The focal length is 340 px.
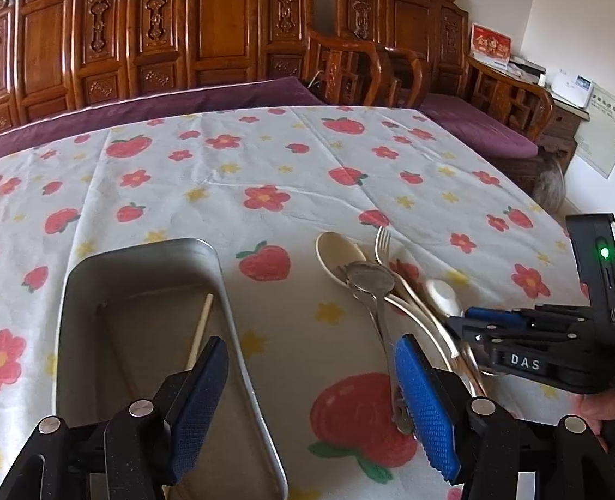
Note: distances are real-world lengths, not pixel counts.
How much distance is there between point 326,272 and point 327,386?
116 mm

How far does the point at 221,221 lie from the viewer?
0.357 metres

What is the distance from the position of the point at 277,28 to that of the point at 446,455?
135.4 cm

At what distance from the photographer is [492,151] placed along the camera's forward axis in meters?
0.948

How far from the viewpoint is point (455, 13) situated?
1206mm

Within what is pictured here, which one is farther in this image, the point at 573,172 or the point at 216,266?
the point at 573,172

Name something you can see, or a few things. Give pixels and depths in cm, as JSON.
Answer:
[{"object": "purple cushion", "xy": [472, 126], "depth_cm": 98.7}]

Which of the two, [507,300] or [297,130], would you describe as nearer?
[507,300]

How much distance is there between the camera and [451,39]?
1272 millimetres

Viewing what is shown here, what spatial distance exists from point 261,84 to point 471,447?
124.1 centimetres

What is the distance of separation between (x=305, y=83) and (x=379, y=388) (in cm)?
120.6

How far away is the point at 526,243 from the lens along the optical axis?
1.286ft

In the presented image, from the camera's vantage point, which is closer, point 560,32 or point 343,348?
point 343,348

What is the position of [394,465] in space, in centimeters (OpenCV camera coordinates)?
(5.8, 14.5, 18.7)

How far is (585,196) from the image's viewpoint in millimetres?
1327

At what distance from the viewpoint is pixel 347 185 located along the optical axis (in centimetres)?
43.6

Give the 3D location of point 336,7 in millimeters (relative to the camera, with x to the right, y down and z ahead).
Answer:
(113, -981, 1097)

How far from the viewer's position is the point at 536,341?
18.1 cm
